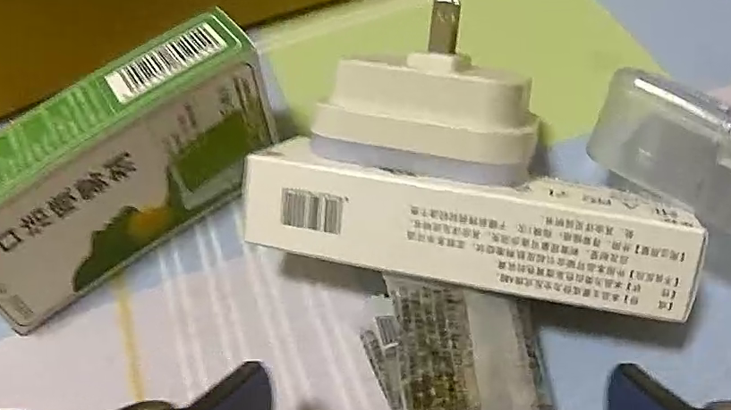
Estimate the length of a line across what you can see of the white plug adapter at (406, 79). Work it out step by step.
Actual size ≈ 5.4 cm
Edges: (337, 68), (528, 101)
Size in pixels = √((528 − 337)² + (101 − 68)²) = 194 px
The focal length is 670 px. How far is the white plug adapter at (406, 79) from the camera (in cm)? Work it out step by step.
Distance = focal length × actual size / size in pixels = 670 × 5.4 / 194 = 18.6 cm
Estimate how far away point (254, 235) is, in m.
0.18
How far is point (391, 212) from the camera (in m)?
0.18
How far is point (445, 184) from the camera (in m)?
0.18
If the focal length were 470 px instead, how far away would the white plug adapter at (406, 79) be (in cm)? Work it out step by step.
Distance = focal length × actual size / size in pixels = 470 × 5.4 / 194 = 13.1 cm
